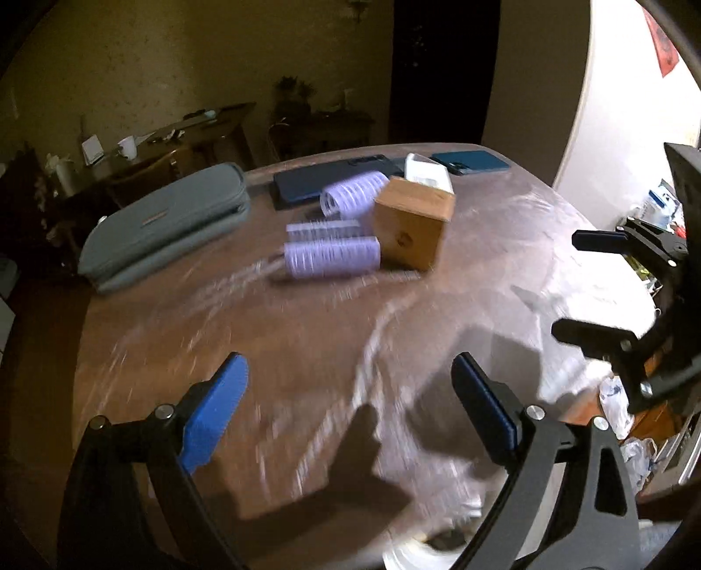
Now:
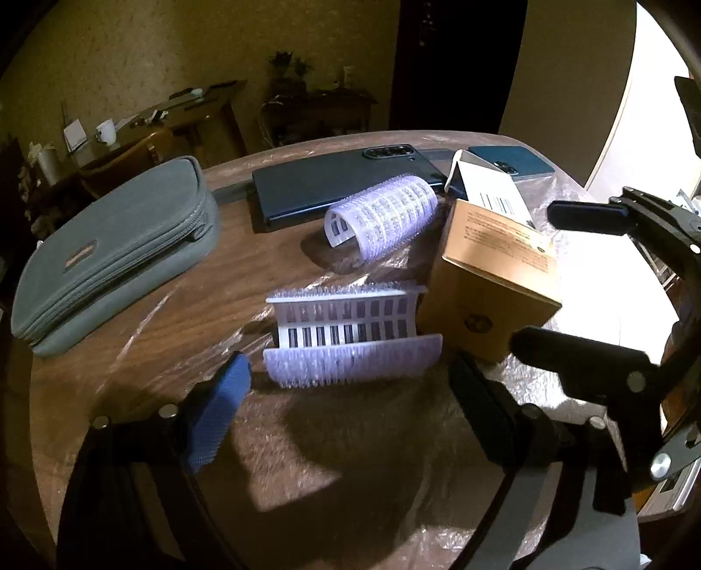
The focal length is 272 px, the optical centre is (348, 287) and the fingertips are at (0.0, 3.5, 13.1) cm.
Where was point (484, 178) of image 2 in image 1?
[423, 169]
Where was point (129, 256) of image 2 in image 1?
[193, 218]
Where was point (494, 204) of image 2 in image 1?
[423, 181]
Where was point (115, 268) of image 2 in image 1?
[183, 225]
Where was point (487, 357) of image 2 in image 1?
[416, 264]
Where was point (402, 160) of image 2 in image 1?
[375, 164]
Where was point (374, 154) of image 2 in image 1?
[356, 162]
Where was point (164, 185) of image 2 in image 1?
[214, 178]
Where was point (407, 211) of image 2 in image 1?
[368, 191]
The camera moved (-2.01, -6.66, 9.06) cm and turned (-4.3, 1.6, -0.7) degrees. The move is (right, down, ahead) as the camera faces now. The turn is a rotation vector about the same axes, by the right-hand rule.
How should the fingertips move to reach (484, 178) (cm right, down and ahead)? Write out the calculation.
Same point in image 1: (423, 169)
Lens distortion: too large to triangulate
Estimated depth ~ 15.5 cm
Right of the camera ~ 9.2 cm
Down from the camera ~ -7.3 cm
Offset = (right, down, depth) - fingertips = (9.2, -7.3, 15.5) - (0.0, 3.5, 13.1) = (9.2, -10.8, 2.4) cm
Between the fingers? no
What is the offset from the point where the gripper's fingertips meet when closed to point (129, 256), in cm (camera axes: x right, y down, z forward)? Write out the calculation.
Same point in image 1: (193, 218)
Lens distortion: too large to triangulate
Estimated depth ~ 12.3 cm
Right of the camera ~ -13.1 cm
Down from the camera ~ -1.9 cm
Offset = (right, down, depth) - fingertips = (-13.1, -1.9, 12.3) - (0.0, 3.5, 13.1) = (-13.1, -5.4, -0.8) cm
Between the fingers? no
